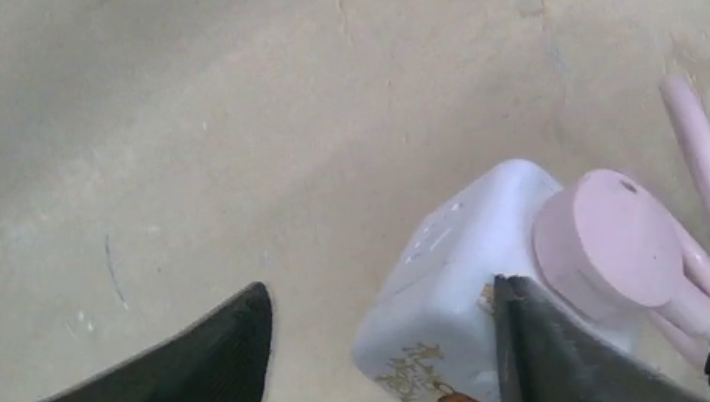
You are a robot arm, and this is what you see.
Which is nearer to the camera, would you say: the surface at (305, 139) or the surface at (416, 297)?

the surface at (416, 297)

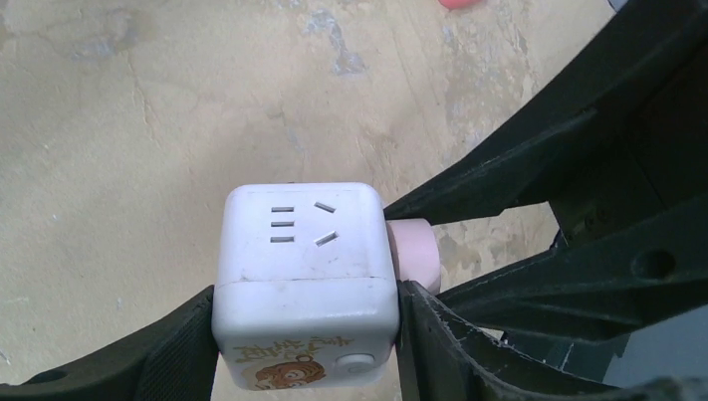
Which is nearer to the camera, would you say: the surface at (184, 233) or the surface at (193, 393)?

the surface at (193, 393)

